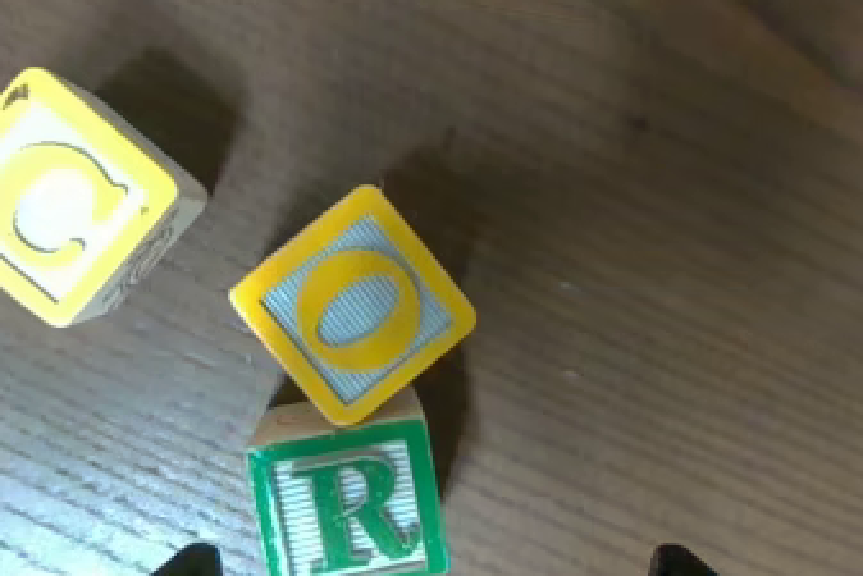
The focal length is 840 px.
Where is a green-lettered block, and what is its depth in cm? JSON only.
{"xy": [349, 508], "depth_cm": 13.6}
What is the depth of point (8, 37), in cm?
15.4
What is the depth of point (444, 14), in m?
0.161
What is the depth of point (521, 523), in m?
0.171
